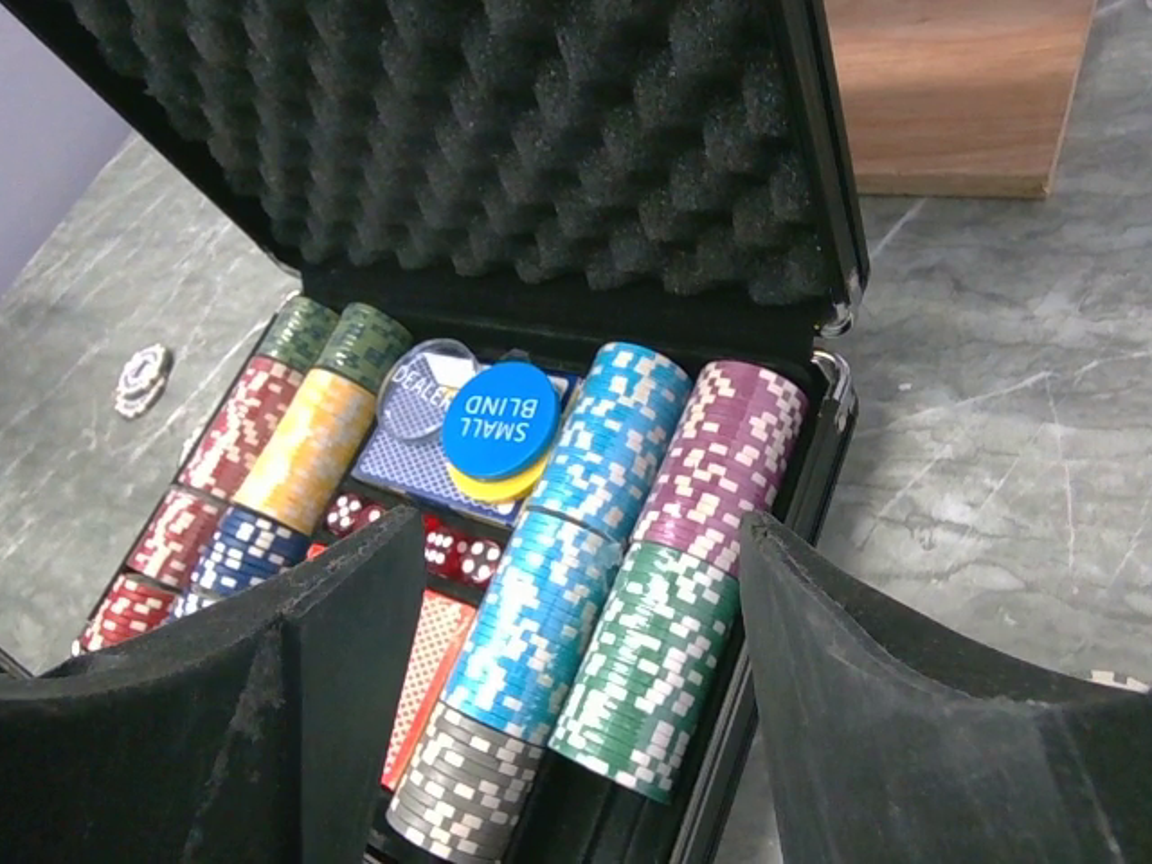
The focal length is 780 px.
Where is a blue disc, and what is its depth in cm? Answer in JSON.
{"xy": [501, 414], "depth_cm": 30.2}
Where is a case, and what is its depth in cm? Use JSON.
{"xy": [544, 171], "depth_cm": 26.7}
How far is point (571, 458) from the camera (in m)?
0.271
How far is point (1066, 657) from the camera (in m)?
0.224
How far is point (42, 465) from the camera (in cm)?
49.6
